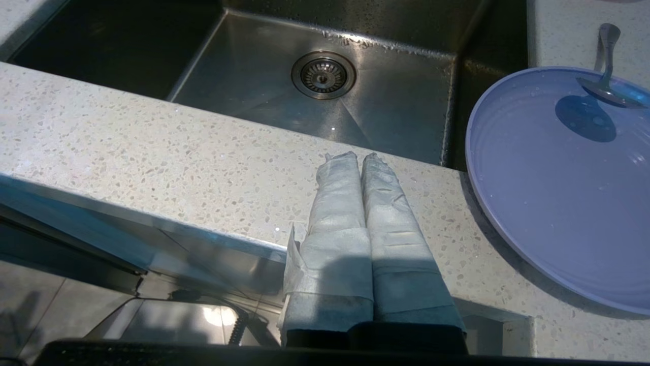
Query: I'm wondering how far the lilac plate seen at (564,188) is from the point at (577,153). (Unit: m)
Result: 0.038 m
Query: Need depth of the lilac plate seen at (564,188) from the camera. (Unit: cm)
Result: 24.9 cm
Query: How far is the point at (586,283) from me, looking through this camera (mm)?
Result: 213 mm
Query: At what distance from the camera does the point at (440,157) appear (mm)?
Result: 521 mm
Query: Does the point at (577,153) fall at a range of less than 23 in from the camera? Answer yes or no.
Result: yes
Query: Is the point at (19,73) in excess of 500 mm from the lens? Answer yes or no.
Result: no
